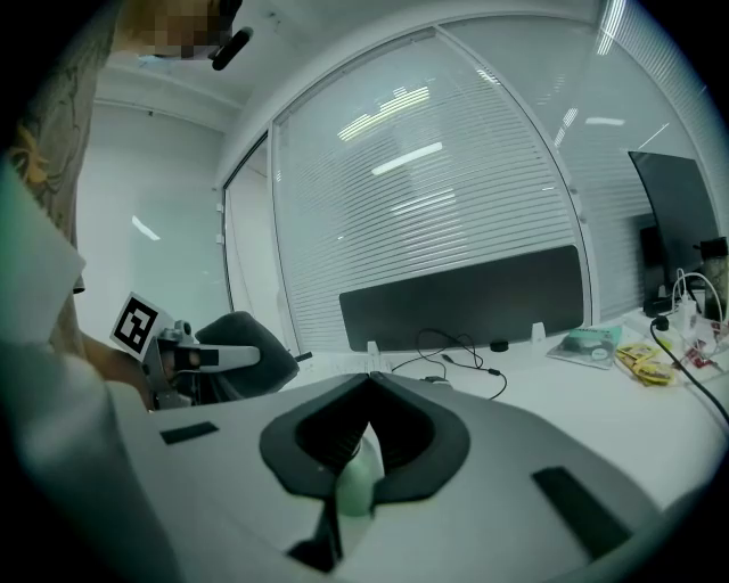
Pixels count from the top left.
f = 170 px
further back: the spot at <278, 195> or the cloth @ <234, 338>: The spot at <278, 195>.
